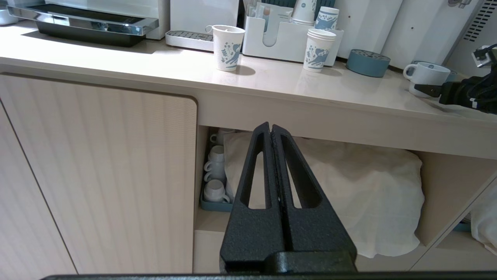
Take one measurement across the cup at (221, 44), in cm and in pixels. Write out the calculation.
Real span ≈ 10.2 cm
Endpoints: (216, 67), (226, 25)
Apparent span = √((226 - 216)² + (67 - 25)²) = 43 px
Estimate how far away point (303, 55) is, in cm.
74.2
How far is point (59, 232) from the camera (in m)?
0.77
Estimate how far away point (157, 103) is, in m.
0.54
